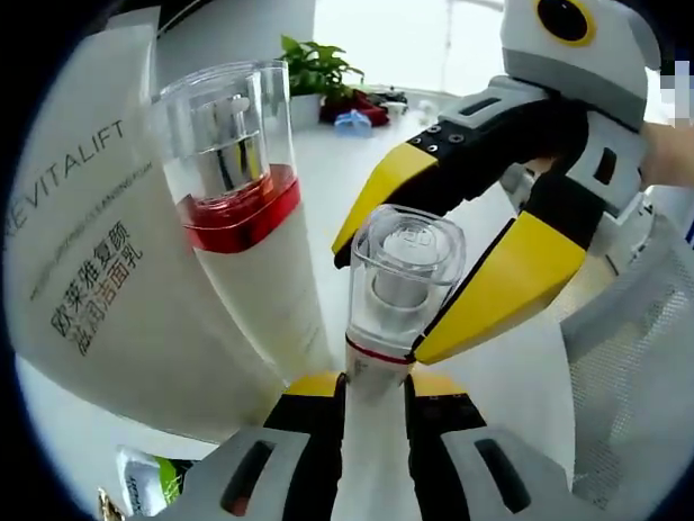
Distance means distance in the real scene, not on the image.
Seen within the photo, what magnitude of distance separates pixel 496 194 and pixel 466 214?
0.130 meters

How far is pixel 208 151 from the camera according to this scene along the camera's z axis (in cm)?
4.9

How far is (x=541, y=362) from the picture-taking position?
0.134 m

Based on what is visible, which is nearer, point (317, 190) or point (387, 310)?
point (387, 310)

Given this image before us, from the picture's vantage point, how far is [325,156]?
0.474 m

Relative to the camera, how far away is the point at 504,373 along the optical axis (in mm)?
136

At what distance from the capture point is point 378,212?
0.225ft

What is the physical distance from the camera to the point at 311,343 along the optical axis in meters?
0.111

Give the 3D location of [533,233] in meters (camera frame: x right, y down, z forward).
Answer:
(0.044, -0.007, 0.043)

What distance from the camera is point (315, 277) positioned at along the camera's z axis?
0.711 ft

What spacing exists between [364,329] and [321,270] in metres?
0.154

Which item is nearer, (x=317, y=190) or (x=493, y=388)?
(x=493, y=388)

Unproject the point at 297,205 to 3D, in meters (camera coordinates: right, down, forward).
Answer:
(-0.017, -0.018, 0.077)

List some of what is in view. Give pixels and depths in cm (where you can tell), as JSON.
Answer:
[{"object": "tall red-collared bottle", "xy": [245, 236], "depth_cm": 6.1}, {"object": "white tube", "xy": [80, 259]}, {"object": "small bottle", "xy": [398, 285], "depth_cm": 6.0}]

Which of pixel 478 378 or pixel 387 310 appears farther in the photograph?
pixel 478 378

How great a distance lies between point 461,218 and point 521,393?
23.0 cm

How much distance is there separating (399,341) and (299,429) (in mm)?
48

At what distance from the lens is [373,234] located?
0.211 ft
